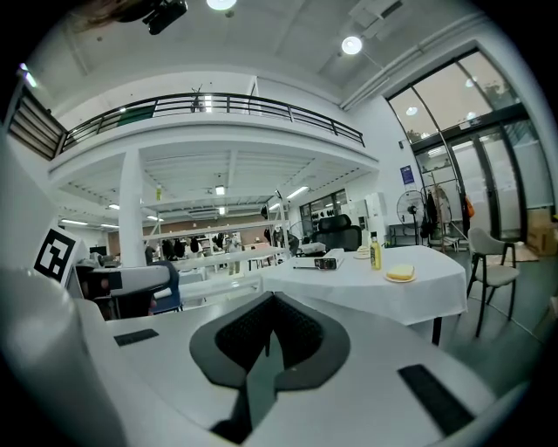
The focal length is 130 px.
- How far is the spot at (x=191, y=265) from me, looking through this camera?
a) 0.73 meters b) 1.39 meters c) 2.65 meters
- b
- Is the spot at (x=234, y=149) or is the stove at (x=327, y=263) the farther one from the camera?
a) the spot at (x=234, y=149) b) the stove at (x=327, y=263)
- a
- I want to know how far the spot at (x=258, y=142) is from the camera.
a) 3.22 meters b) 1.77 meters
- b
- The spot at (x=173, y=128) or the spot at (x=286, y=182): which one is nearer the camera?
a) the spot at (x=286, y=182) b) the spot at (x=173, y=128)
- b
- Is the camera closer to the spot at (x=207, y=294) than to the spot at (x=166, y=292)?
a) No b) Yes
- a
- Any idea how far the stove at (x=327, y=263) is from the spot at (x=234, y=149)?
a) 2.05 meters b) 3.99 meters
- a
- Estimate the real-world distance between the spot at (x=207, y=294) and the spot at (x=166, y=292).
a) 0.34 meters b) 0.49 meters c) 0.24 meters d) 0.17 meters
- b
